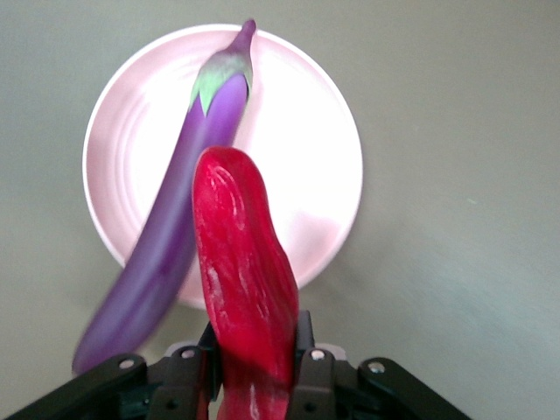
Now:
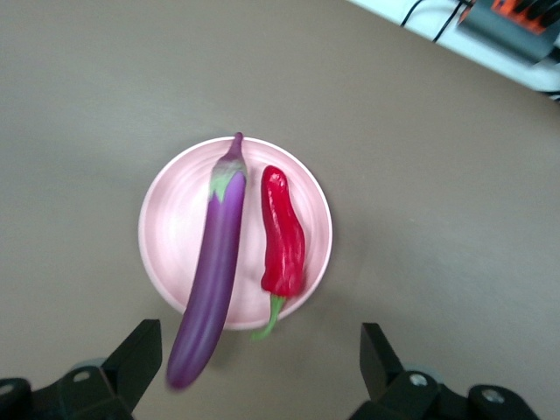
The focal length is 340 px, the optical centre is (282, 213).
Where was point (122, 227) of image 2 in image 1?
[69, 140]
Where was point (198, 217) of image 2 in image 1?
[174, 141]
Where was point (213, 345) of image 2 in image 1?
[158, 322]
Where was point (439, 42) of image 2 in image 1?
out of view
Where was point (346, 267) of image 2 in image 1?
[369, 248]
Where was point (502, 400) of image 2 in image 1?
on the gripper
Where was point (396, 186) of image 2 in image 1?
[459, 147]
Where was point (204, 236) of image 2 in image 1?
[172, 160]
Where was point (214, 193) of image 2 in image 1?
[198, 98]
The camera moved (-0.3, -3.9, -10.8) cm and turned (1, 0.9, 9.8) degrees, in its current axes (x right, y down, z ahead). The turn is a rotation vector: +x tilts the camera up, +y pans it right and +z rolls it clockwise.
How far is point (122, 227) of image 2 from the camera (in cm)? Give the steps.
In image 1: (69, 140)
Lens distortion: small
Without the rotation = (69, 140) rotated by (-1, -0.9, -9.8) degrees = (53, 183)
Shift in x = 53 - 122 = -69 px
Pixels from centre = 53 - 282 = -229 px
Depth = (focal length * move right - pixels from centre * move ahead) / shift = (340 * (-0.3) - (-229) * (-10.8)) / (-69) = (-102 - 2473.2) / (-69) = -2575.2 / (-69) = 37.3 cm
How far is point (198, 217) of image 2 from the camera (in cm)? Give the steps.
In image 1: (174, 141)
Lens distortion: small
Without the rotation = (174, 141) rotated by (-1, -0.9, -9.8) degrees = (158, 167)
Shift in y = 167 - 217 = -50 px
Pixels from centre = 167 - 213 = -46 px
Depth = (focal length * move down - pixels from centre * move ahead) / shift = (340 * (-3.9) - (-46) * (-10.8)) / (-50) = (-1326 - 496.8) / (-50) = -1822.8 / (-50) = 36.5 cm
